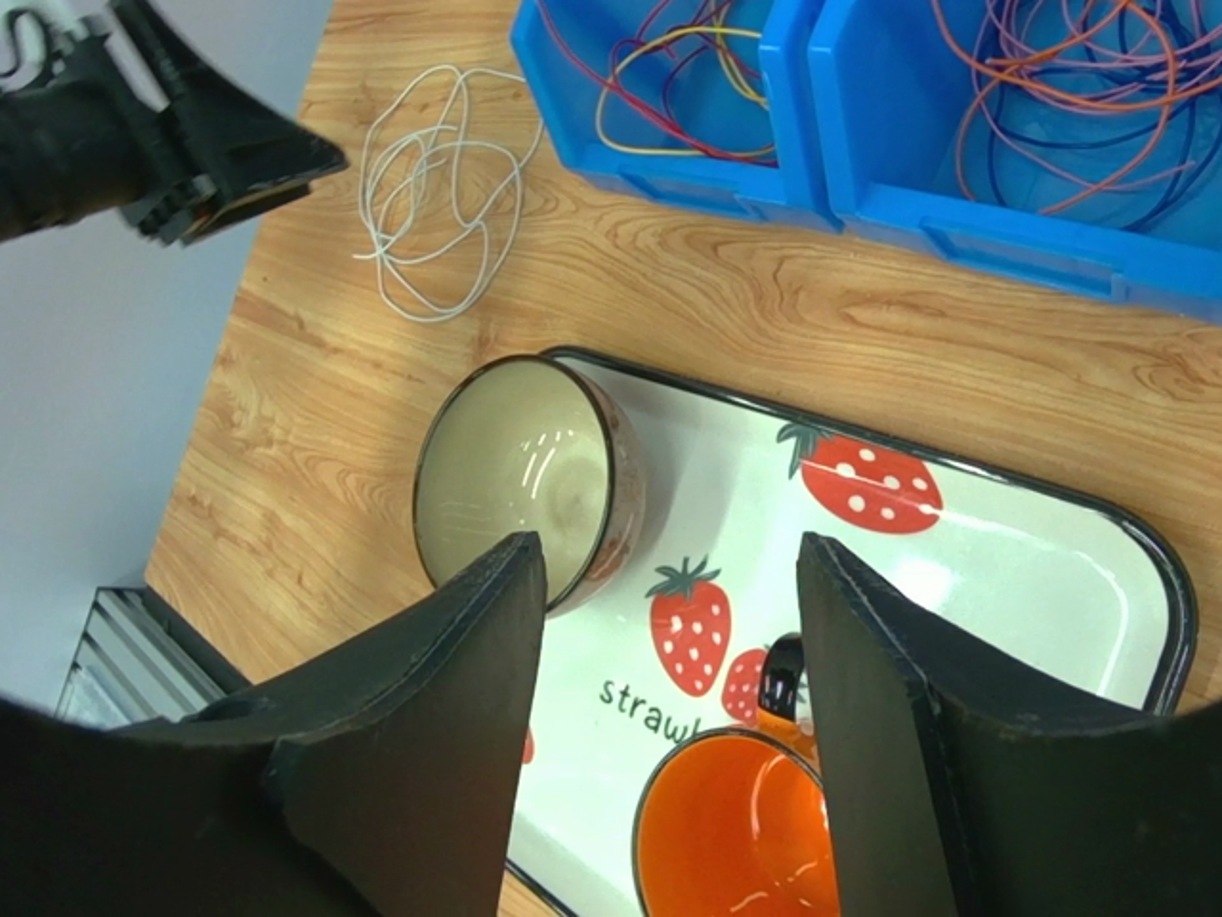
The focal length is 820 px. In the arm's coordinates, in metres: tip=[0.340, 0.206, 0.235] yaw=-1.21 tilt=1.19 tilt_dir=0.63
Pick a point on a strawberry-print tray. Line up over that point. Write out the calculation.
Strawberry-print tray: pixel (1018, 554)
Where the gripper would land: (972, 602)
Offset right in the image ≈ 0.020 m
Offset up in the image ≈ 0.018 m
Image right, in the arm's axes = (cos(yaw), sin(yaw)) = (cos(-1.21), sin(-1.21)) = (0.353, -0.936)
Image up, in the arm's axes = (-sin(yaw), cos(yaw)) = (0.936, 0.353)
Move = offset right × image right + offset up × image up = 0.020 × (0.353, -0.936) + 0.018 × (0.936, 0.353) = (0.024, -0.012) m
Goal = tip + move = (0.340, 0.206) + (0.024, -0.012) = (0.364, 0.194) m
Length of the move = √(0.024² + (-0.012)²) = 0.027 m
Lined up before the move (within 0.02 m)? 0.027 ≥ 0.02, so no
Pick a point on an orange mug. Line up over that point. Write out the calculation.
Orange mug: pixel (730, 835)
Where the gripper would land: (972, 602)
Offset right in the image ≈ -0.093 m
Offset up in the image ≈ -0.092 m
Image right, in the arm's axes = (cos(yaw), sin(yaw)) = (cos(-1.21), sin(-1.21)) = (0.353, -0.936)
Image up, in the arm's axes = (-sin(yaw), cos(yaw)) = (0.936, 0.353)
Move = offset right × image right + offset up × image up = -0.093 × (0.353, -0.936) + (-0.092) × (0.936, 0.353) = (-0.119, 0.055) m
Goal = tip + move = (0.340, 0.206) + (-0.119, 0.055) = (0.221, 0.261) m
Length of the move = √((-0.119)² + 0.055²) = 0.131 m
Lined up before the move (within 0.02 m)? 0.131 ≥ 0.02, so no
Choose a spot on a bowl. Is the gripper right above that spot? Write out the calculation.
Bowl: pixel (531, 457)
Where the gripper would land: (972, 602)
Offset right in the image ≈ -0.215 m
Offset up in the image ≈ 0.081 m
Image right, in the arm's axes = (cos(yaw), sin(yaw)) = (cos(-1.21), sin(-1.21)) = (0.353, -0.936)
Image up, in the arm's axes = (-sin(yaw), cos(yaw)) = (0.936, 0.353)
Move = offset right × image right + offset up × image up = -0.215 × (0.353, -0.936) + 0.081 × (0.936, 0.353) = (0.000, 0.230) m
Goal = tip + move = (0.340, 0.206) + (0.000, 0.230) = (0.340, 0.436) m
Length of the move = √(0.000² + 0.230²) = 0.230 m
Lined up (within 0.02 m)? 0.230 ≥ 0.02, so no
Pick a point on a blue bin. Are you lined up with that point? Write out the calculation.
Blue bin: pixel (1180, 266)
Where the gripper would land: (972, 602)
Offset right in the image ≈ 0.087 m
Offset up in the image ≈ 0.100 m
Image right, in the arm's axes = (cos(yaw), sin(yaw)) = (cos(-1.21), sin(-1.21)) = (0.353, -0.936)
Image up, in the arm's axes = (-sin(yaw), cos(yaw)) = (0.936, 0.353)
Move = offset right × image right + offset up × image up = 0.087 × (0.353, -0.936) + 0.100 × (0.936, 0.353) = (0.124, -0.046) m
Goal = tip + move = (0.340, 0.206) + (0.124, -0.046) = (0.464, 0.160) m
Length of the move = √(0.124² + (-0.046)²) = 0.132 m
Lined up (within 0.02 m)? 0.132 ≥ 0.02, so no
